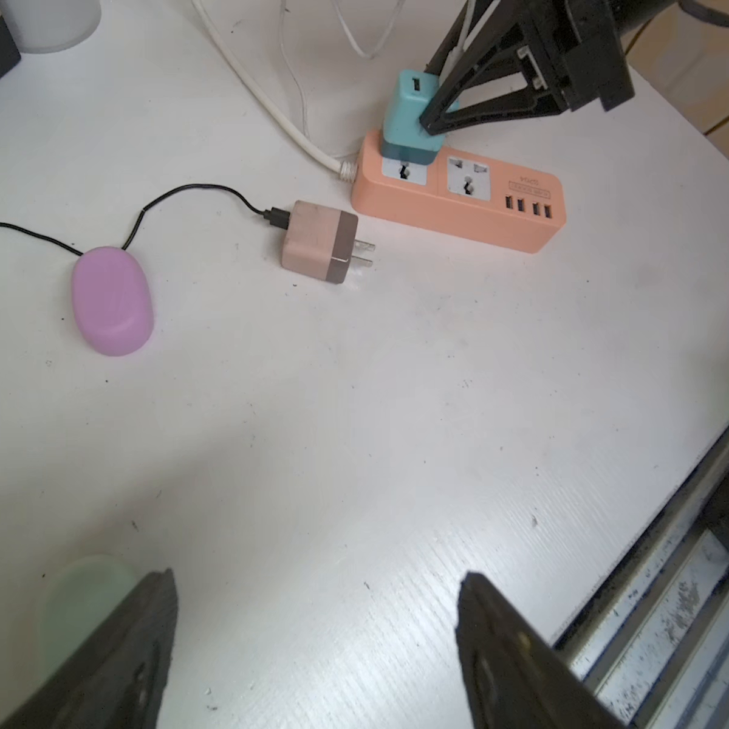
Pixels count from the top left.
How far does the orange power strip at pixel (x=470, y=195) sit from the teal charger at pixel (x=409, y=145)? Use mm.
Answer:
55 millimeters
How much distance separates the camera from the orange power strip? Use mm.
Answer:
291 millimeters
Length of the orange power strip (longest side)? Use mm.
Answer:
157 millimeters
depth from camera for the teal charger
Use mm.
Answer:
280 millimeters
